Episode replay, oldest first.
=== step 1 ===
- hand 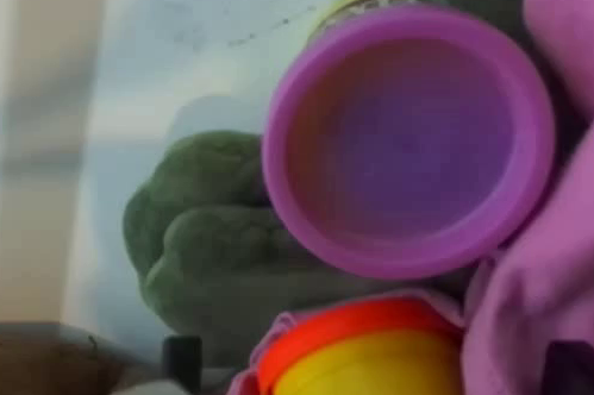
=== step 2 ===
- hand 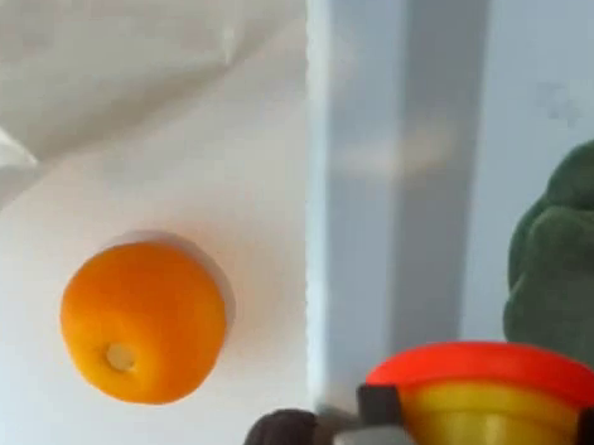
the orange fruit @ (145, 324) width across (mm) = 76
